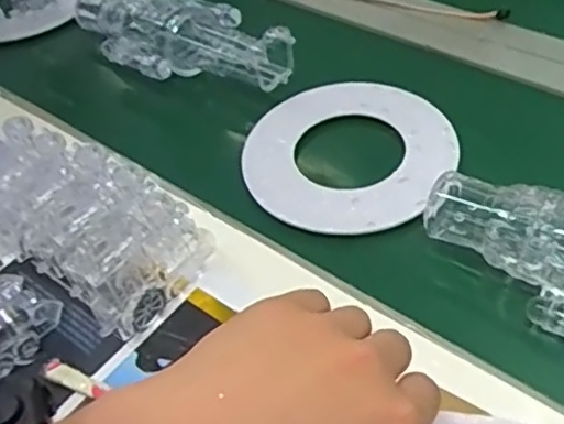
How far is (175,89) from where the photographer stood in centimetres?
77.1

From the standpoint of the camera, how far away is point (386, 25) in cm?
76.9

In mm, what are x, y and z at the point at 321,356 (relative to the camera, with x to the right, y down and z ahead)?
(15, 53, 257)

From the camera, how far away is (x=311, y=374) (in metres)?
0.252

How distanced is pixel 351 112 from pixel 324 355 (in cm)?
43.3

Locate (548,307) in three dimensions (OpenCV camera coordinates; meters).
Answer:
(0.186, 0.067, 0.473)

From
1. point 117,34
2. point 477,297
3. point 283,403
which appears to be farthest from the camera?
point 117,34

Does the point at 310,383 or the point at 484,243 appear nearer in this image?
the point at 310,383

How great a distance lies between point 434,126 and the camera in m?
0.637

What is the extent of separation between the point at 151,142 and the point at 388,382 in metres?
0.601

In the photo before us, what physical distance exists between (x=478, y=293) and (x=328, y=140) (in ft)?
0.680

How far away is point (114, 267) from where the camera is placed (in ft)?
1.537

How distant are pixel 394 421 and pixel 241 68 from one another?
50.4cm

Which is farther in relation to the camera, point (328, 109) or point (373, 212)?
point (328, 109)

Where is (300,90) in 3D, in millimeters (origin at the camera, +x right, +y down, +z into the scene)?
(19, -124, 694)

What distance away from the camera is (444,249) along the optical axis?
21.56 inches

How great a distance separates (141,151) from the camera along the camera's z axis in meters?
0.817

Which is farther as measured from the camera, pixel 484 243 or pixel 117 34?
pixel 117 34

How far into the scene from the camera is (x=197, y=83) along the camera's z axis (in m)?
0.769

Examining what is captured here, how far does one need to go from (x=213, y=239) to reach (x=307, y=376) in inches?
12.78

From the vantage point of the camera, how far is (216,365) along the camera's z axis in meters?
0.254

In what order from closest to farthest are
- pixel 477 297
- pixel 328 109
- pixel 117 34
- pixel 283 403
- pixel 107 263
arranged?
pixel 283 403
pixel 107 263
pixel 477 297
pixel 328 109
pixel 117 34

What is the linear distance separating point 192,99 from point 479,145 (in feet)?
1.068
